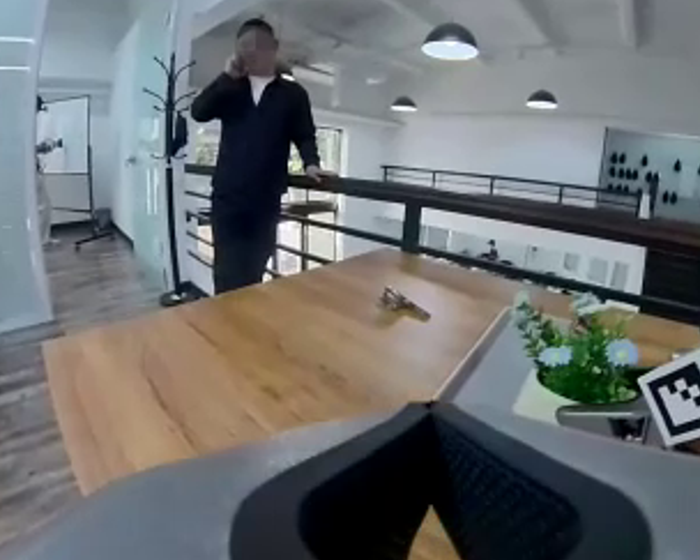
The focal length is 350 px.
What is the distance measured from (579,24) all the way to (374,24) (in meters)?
3.36

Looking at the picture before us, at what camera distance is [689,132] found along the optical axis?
11.944 ft

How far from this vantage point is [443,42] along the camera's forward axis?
8.108 ft

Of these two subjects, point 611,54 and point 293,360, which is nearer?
point 293,360

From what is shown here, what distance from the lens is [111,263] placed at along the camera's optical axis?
3625 mm

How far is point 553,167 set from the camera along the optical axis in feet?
18.39

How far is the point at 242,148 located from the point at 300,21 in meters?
4.84

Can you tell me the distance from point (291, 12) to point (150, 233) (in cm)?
406.4

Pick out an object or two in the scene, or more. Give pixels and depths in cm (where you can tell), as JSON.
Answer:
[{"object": "flower", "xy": [579, 358]}, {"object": "person", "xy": [259, 144], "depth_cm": 158.7}]

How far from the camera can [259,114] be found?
61.24 inches

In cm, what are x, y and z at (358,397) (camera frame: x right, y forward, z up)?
(0.8, 50.8, -17.2)

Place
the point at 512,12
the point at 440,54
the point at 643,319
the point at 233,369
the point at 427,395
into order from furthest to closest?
the point at 512,12 > the point at 440,54 > the point at 643,319 > the point at 233,369 > the point at 427,395

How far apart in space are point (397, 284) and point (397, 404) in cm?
47.1

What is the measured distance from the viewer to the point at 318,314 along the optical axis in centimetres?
76.2

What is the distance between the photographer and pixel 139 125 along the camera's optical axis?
111.40 inches

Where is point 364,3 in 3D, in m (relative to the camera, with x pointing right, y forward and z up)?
(0.030, 4.157, 4.002)

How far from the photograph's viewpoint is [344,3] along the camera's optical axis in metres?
4.21

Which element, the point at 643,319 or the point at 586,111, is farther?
the point at 586,111
